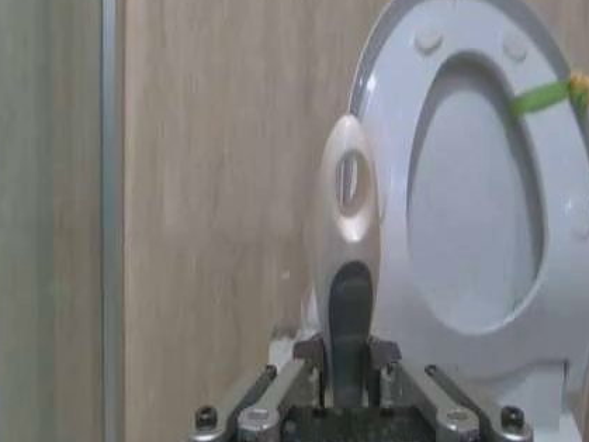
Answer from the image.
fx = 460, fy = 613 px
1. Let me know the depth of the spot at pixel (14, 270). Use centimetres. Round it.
66 cm
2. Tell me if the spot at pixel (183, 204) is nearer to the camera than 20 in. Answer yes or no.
no
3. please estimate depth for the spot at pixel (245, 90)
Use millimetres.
927 mm
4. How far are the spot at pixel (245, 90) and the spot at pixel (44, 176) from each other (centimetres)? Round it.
38 cm
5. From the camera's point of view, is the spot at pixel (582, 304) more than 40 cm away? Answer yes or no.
yes
